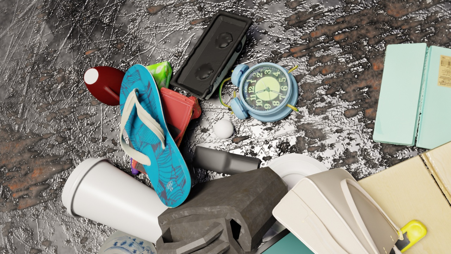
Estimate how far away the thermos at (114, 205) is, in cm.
64.9
